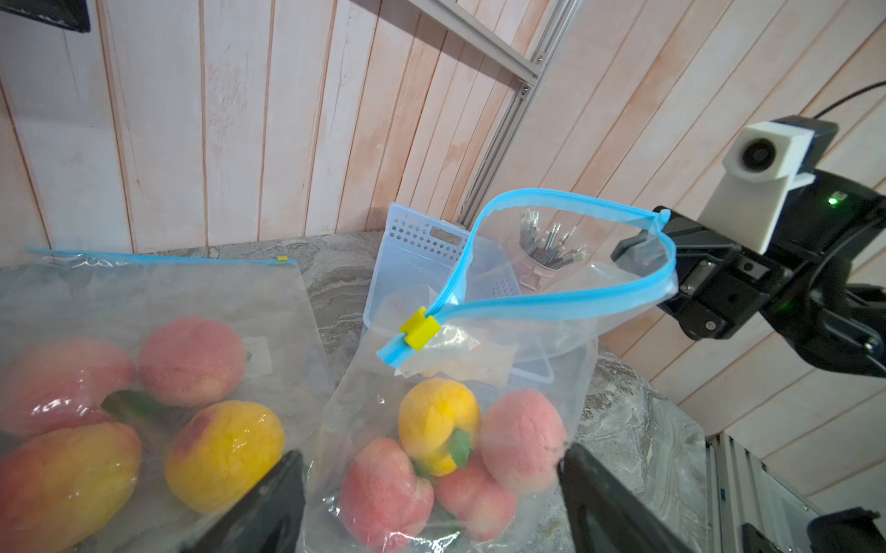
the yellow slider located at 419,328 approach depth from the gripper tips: 6.7 cm
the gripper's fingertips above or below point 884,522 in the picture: above
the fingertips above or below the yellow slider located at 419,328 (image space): below
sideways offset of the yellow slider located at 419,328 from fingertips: left 0.8 cm
